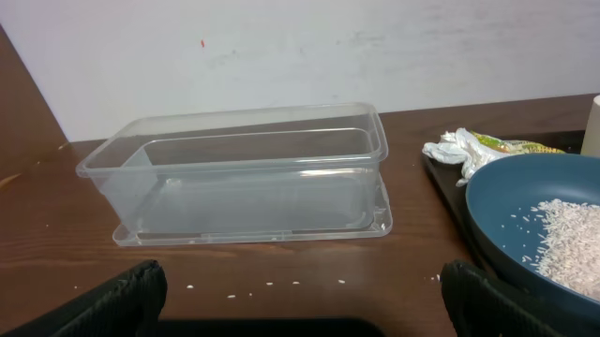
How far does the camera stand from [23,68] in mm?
572

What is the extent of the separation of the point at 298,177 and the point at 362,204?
0.07 metres

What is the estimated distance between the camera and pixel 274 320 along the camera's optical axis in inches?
10.16

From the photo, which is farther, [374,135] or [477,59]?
[477,59]

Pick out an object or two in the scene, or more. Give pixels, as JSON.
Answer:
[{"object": "clear tub", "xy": [248, 173]}]

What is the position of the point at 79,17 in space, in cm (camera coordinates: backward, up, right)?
(-53.0, 26.8, -39.3)

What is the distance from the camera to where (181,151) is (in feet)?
1.35

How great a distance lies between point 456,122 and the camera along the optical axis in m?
0.54

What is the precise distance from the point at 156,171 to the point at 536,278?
1.076ft

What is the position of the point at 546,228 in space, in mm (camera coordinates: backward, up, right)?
(-299, -59, 242)

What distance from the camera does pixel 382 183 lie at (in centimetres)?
40.8

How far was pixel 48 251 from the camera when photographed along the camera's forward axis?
1.202 feet

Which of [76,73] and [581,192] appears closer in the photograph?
[581,192]

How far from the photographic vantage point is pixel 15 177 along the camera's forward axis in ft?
1.80

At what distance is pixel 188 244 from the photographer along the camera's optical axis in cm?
34.9

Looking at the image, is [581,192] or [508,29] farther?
[508,29]

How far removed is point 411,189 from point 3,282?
0.48 metres

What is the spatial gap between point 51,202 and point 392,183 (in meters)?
0.51
